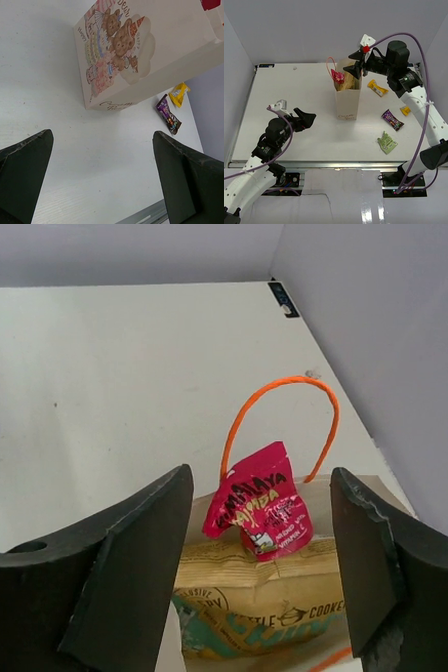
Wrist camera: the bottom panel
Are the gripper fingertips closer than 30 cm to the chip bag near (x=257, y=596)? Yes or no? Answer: Yes.
